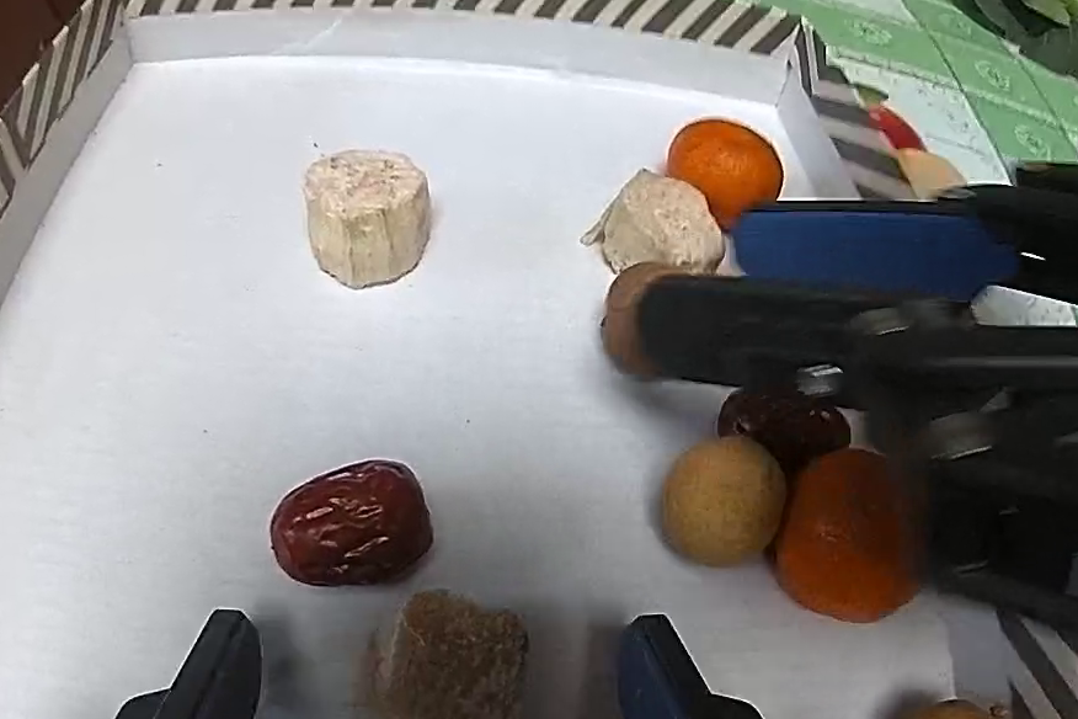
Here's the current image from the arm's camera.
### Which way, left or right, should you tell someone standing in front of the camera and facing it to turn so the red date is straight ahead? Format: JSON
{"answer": "right"}

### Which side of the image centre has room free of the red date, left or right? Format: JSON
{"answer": "right"}

